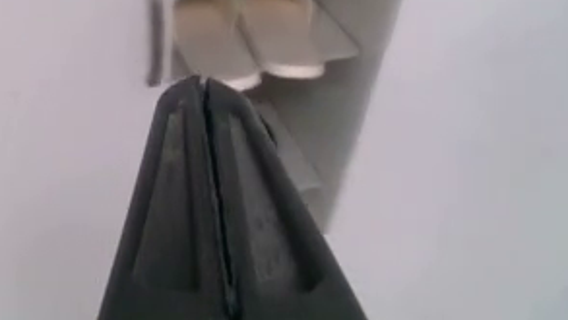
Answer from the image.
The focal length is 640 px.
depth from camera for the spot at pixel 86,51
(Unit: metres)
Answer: 0.491 metres
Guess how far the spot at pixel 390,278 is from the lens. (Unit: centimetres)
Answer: 88.6 centimetres
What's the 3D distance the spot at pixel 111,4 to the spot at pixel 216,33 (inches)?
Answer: 8.6 inches
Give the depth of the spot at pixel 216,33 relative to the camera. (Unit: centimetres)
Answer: 68.3 centimetres
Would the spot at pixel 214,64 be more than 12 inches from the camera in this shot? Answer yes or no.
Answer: yes
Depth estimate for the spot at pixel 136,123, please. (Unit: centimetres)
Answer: 56.5 centimetres
